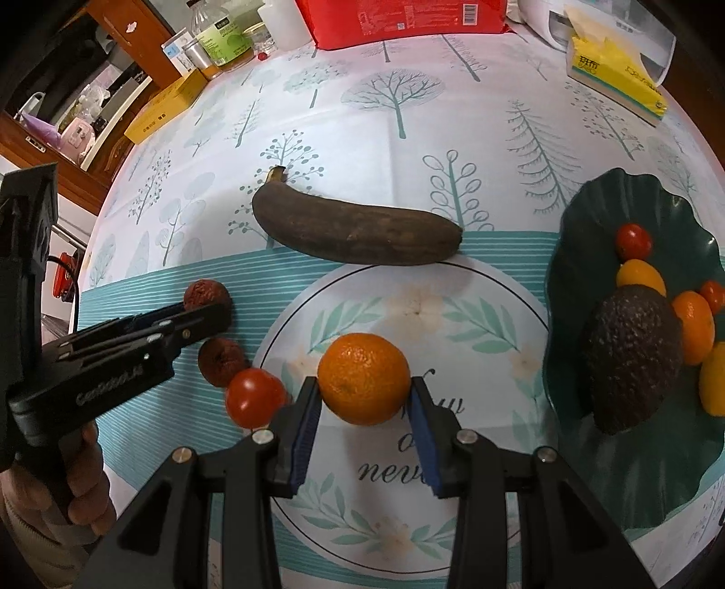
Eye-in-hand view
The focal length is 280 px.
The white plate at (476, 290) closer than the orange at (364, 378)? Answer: no
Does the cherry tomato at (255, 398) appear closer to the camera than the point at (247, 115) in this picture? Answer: yes
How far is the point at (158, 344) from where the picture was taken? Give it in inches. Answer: I'd estimate 3.4 inches.
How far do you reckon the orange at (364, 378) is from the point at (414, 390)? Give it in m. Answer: I'd say 0.022 meters.
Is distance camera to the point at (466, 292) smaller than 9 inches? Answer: yes
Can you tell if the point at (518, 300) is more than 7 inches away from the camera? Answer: no
